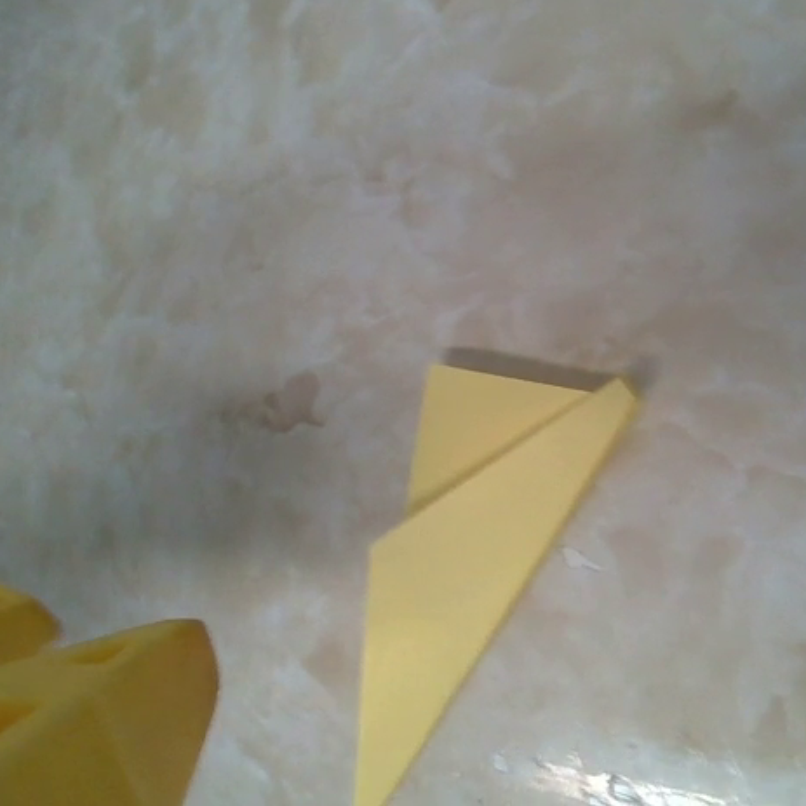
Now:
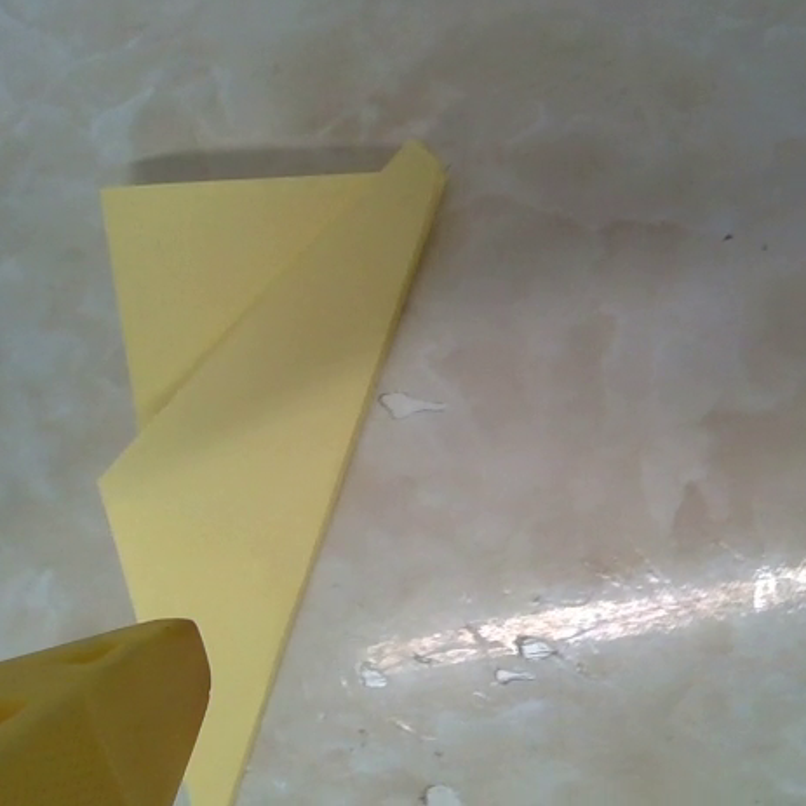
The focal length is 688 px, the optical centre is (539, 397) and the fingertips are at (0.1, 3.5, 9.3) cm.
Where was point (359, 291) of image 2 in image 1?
[561, 470]
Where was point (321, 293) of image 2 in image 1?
[535, 464]
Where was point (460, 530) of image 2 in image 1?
[590, 668]
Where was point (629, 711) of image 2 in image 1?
out of view
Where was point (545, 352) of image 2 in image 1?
[684, 551]
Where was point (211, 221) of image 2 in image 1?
[485, 397]
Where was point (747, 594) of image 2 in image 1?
out of view
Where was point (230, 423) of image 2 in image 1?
[456, 536]
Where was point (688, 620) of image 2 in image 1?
out of view
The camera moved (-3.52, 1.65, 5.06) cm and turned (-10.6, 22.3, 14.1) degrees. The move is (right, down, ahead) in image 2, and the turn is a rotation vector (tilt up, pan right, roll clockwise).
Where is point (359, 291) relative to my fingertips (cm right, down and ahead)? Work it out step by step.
In image 1: (561, 470)
Lens distortion: small
Without the rotation = (561, 470) rotated by (10.6, -22.3, -14.1) degrees = (287, 369)
Disparity in y = 369 - 291 = 78 px
Pixels from centre = 369 - 397 = -28 px
Depth = (focal length × move down - pixels from centre × move ahead) / disparity = (688 × 1.65 - (-28) × 5.06) / 78 = (1135.2 - (-141.68)) / 78 = 1276.88 / 78 = 16.4 cm
Right of the camera = (x - centre x) × depth / focal length = (359 - 539) × 16.4 / 688 = -4.3 cm
Down from the camera = (y - centre y) × depth / focal length = (291 - 397) × 16.4 / 688 = -2.5 cm
Offset = (right, down, depth) - fingertips = (-4.3, -2.5, 16.4) - (0.1, 3.5, 9.3) = (-4.4, -6.0, 7.1) cm
Between the fingers? no
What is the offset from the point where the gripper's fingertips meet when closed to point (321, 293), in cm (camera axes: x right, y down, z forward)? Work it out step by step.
In image 1: (535, 464)
Lens distortion: small
Without the rotation = (535, 464) rotated by (10.6, -22.3, -14.1) degrees = (257, 370)
Disparity in y = 370 - 293 = 77 px
Pixels from centre = 370 - 397 = -27 px
Depth = (focal length × move down - pixels from centre × move ahead) / disparity = (688 × 1.65 - (-27) × 5.06) / 77 = (1135.2 - (-136.62)) / 77 = 1271.82 / 77 = 16.5 cm
Right of the camera = (x - centre x) × depth / focal length = (321 - 539) × 16.5 / 688 = -5.2 cm
Down from the camera = (y - centre y) × depth / focal length = (293 - 397) × 16.5 / 688 = -2.5 cm
Offset = (right, down, depth) - fingertips = (-5.2, -2.5, 16.5) - (0.1, 3.5, 9.3) = (-5.3, -6.0, 7.2) cm
Between the fingers? no
